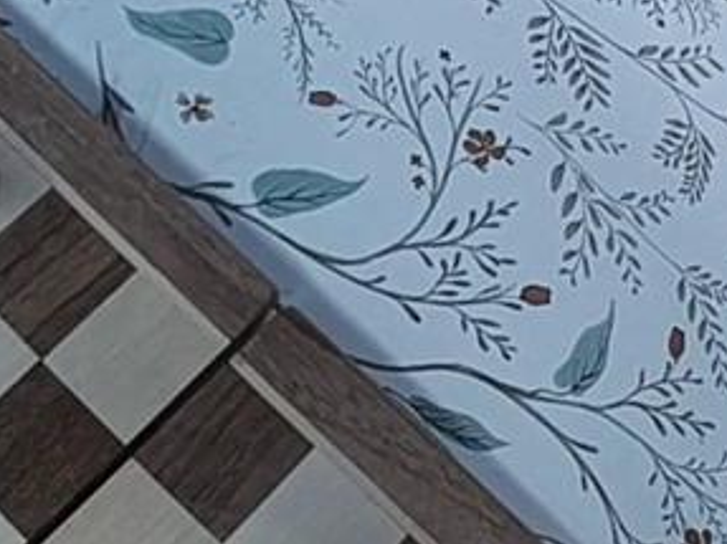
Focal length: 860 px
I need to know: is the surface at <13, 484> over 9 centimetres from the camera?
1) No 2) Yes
2) Yes
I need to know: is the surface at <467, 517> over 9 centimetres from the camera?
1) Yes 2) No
1) Yes
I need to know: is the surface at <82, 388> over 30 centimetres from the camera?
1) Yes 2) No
2) No
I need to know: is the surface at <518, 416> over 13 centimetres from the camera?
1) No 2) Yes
2) Yes
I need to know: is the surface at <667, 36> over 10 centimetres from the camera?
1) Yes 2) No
1) Yes
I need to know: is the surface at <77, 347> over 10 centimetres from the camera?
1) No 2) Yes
2) Yes
